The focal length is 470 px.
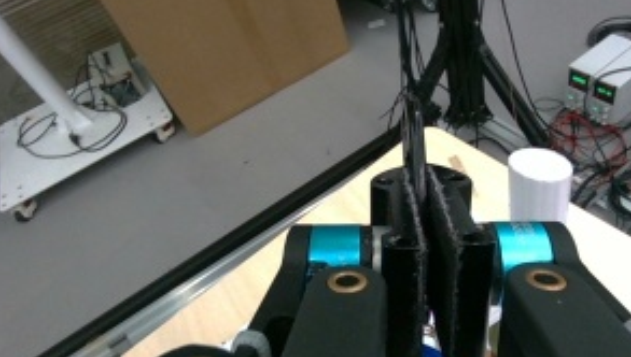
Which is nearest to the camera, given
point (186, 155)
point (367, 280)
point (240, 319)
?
point (367, 280)

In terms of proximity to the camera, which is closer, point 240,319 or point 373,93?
point 240,319

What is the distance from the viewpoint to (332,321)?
6.1 centimetres

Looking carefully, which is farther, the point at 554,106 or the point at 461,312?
the point at 554,106

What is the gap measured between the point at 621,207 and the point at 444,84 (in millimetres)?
652

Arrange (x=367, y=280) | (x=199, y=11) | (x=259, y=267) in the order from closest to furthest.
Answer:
(x=367, y=280) < (x=259, y=267) < (x=199, y=11)

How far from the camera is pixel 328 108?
169.8 cm

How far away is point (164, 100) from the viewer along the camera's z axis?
1890 mm

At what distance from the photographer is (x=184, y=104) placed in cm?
174.2

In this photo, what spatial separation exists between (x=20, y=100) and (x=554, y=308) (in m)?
2.52

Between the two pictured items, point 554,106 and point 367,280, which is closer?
point 367,280

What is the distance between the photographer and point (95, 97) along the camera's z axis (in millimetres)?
2029

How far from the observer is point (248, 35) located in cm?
169.9

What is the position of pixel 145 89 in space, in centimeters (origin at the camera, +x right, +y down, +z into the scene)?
(-67.6, -35.9, 197.8)

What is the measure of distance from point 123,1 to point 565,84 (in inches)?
54.81

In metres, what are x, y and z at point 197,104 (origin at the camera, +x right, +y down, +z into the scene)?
(-0.422, -0.268, 1.761)

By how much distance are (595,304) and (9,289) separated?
1.82m

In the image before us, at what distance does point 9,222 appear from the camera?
180.5 cm

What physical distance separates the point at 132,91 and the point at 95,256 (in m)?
0.72

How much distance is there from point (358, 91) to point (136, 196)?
0.86 m

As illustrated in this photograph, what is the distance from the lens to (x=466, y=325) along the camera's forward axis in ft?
0.26

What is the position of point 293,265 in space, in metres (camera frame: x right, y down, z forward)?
(-0.004, 0.016, 0.084)

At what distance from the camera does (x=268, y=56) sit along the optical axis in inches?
69.84
